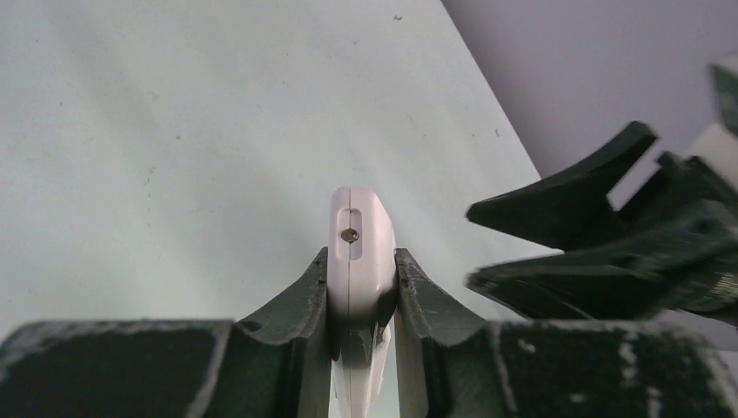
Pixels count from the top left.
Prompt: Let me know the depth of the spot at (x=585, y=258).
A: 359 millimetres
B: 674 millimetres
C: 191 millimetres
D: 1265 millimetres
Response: C

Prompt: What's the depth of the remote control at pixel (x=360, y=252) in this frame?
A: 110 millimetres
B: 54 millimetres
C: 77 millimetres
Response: A

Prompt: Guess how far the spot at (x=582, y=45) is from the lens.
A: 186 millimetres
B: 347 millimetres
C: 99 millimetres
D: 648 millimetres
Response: D

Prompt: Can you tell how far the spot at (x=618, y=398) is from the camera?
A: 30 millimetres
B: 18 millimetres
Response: A

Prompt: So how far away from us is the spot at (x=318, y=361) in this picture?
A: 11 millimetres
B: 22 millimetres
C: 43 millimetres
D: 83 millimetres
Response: D

